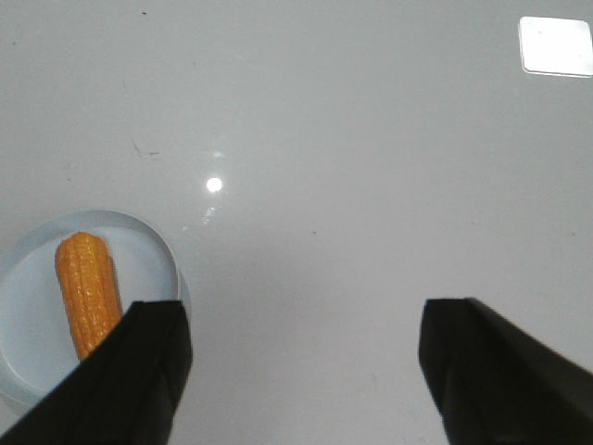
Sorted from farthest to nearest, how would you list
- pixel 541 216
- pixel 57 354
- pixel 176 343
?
pixel 541 216 → pixel 57 354 → pixel 176 343

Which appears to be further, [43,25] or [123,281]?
[43,25]

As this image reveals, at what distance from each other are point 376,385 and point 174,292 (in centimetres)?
20.4

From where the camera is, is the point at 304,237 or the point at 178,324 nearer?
the point at 178,324

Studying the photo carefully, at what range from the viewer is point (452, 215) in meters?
0.474

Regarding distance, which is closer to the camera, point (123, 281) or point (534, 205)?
point (123, 281)

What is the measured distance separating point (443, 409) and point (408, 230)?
1.261ft

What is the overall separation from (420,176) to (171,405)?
43.9 cm

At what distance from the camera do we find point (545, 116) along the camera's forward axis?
20.79 inches

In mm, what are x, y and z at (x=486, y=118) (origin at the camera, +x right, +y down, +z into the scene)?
(222, -107, 527)

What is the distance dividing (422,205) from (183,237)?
0.249m

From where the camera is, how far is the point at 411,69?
22.05 inches

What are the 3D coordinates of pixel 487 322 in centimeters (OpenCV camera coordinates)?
(4.0, 2.3, 9.5)

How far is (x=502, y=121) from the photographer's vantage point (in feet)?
1.722

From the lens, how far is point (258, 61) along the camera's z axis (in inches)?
22.29

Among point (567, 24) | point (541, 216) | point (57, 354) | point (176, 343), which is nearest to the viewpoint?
point (176, 343)

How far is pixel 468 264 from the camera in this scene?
0.451m

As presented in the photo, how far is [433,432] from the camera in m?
0.387

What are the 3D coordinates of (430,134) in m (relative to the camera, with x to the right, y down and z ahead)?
(0.155, -0.087, 0.518)

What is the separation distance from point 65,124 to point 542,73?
0.566 m

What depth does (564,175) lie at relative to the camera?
1.620 ft

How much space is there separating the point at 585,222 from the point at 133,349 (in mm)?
503

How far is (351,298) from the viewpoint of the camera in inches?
17.21
